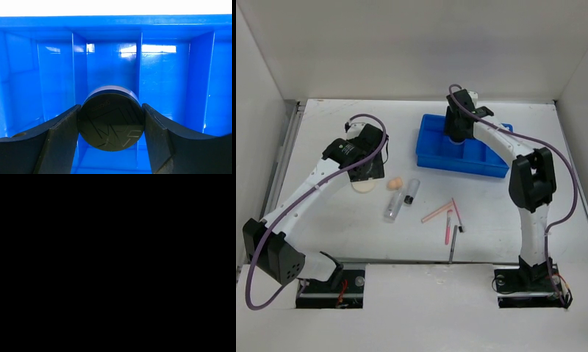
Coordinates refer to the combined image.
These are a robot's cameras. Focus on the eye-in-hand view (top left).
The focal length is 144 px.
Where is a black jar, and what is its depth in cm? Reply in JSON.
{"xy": [110, 123], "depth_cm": 12.3}
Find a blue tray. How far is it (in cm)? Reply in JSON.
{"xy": [54, 72], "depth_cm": 23.8}
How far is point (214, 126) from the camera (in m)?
0.239
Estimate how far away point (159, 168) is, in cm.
8.8
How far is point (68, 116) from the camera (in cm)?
10.8
